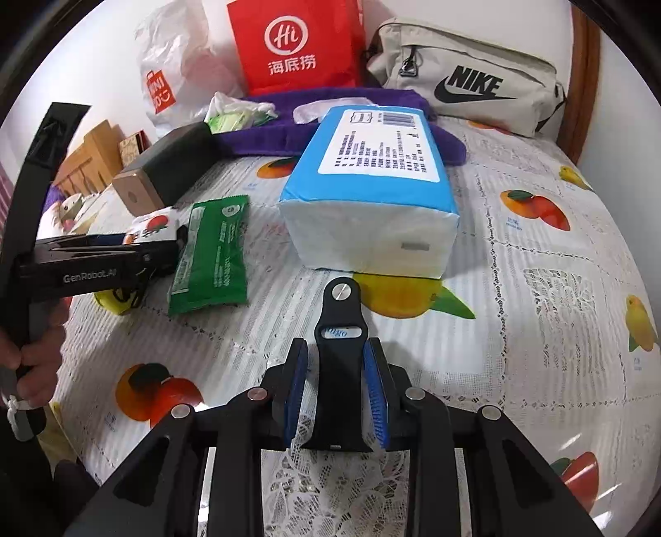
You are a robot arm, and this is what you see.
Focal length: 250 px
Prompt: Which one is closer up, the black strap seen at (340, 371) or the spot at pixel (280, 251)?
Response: black strap seen at (340, 371)

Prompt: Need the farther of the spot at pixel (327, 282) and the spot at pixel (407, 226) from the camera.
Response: spot at pixel (327, 282)

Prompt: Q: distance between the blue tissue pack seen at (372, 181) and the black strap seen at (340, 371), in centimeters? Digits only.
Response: 9.3

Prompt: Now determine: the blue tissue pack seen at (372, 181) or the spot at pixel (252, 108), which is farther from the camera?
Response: spot at pixel (252, 108)

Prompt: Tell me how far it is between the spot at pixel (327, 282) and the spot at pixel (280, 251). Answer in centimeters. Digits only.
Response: 4.5

